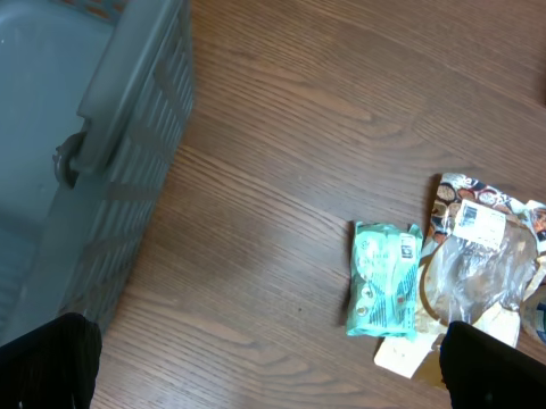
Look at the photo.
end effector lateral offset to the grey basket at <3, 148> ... left 10.6 in
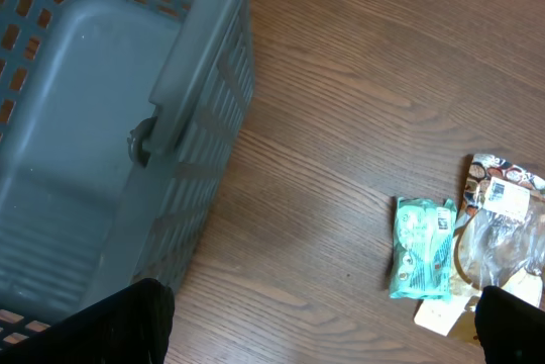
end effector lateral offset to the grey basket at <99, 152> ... left 10.0 in
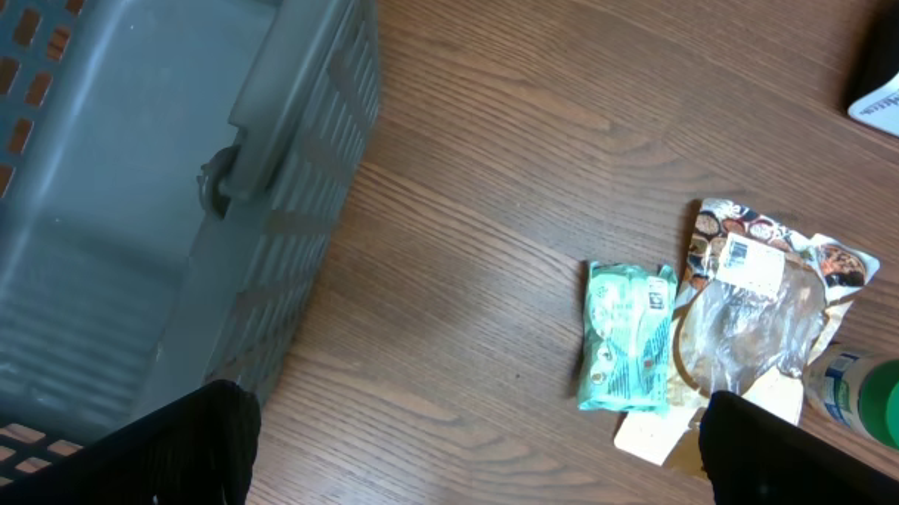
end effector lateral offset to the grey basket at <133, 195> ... left 10.6 in
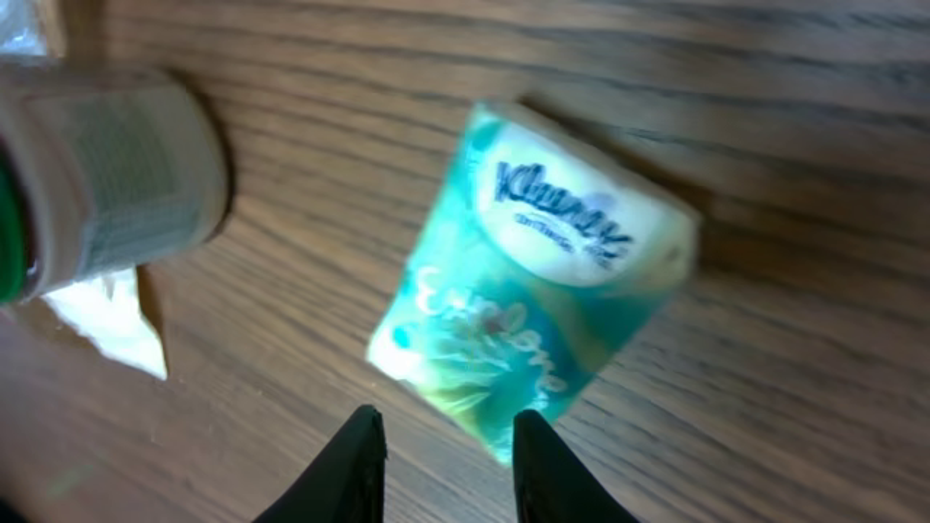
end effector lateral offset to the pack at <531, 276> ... right 0.6 in
